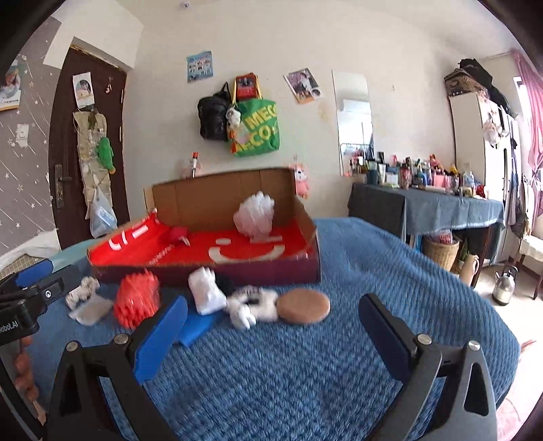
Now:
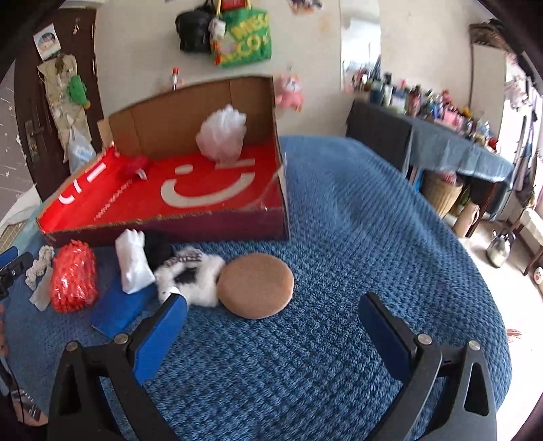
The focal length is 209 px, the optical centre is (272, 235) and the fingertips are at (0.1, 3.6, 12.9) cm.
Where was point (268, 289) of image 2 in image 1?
[313, 307]
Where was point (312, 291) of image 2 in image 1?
[342, 308]
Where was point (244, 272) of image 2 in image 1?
[293, 299]
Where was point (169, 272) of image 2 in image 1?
[237, 301]
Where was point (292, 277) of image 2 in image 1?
[328, 300]
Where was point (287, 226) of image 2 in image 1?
[320, 271]
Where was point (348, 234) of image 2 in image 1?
[359, 277]
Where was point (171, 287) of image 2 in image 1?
[242, 307]
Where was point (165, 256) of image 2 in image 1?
[231, 290]
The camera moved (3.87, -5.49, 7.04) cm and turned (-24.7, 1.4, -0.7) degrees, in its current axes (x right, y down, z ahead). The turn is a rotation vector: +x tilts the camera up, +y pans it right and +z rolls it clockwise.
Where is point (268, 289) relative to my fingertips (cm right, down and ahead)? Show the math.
In image 1: (313, 307)
Lens distortion: small
Without the rotation = (313, 307) rotated by (24.7, -1.4, 0.7) degrees = (305, 215)
Shift in y = 215 - 289 = -74 px
Pixels from centre = 215 - 235 = -20 px
Depth = (focal length * move down - pixels from centre * move ahead) / shift = (209 * (-5.49) - (-20) * 7.04) / (-74) = (-1147.41 - (-140.8)) / (-74) = -1006.61 / (-74) = 13.6 cm
Right of the camera = (x - centre x) * depth / focal length = (268 - 272) * 13.6 / 209 = -0.3 cm
Down from the camera = (y - centre y) * depth / focal length = (289 - 235) * 13.6 / 209 = 3.5 cm
Offset = (right, down, depth) - fingertips = (-0.3, 3.5, 13.6) - (0.1, 3.6, 12.9) = (-0.4, -0.1, 0.7) cm
If I closed now, would that point be between the fingertips? maybe
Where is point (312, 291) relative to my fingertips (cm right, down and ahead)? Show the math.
In image 1: (342, 308)
Lens distortion: small
Without the rotation = (342, 308) rotated by (24.7, -1.4, 0.7) degrees = (333, 216)
Shift in y = 216 - 291 = -75 px
Pixels from centre = 216 - 235 = -19 px
Depth = (focal length * move down - pixels from centre * move ahead) / shift = (209 * (-5.49) - (-19) * 7.04) / (-75) = (-1147.41 - (-133.76)) / (-75) = -1013.65 / (-75) = 13.5 cm
Right of the camera: about 2.7 cm
Down from the camera: about 3.8 cm
Offset = (right, down, depth) - fingertips = (2.7, 3.8, 13.5) - (0.1, 3.6, 12.9) = (2.6, 0.2, 0.6) cm
If I closed now, would that point be between the fingertips? maybe
